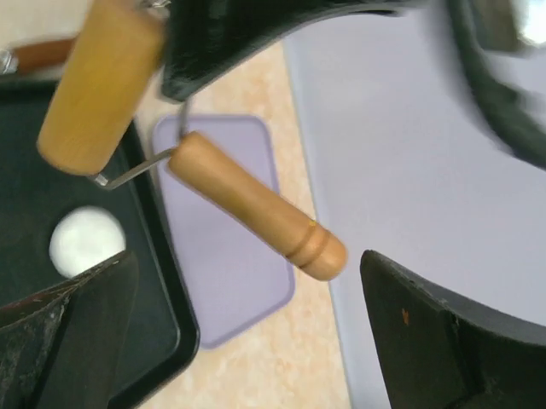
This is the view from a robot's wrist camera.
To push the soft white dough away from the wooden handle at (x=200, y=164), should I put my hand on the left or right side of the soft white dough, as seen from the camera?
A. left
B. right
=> B
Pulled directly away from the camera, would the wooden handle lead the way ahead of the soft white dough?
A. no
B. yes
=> A
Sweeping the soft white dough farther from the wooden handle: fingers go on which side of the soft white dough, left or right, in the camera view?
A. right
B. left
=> A
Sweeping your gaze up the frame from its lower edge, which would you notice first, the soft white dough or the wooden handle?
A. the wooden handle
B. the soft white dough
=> B
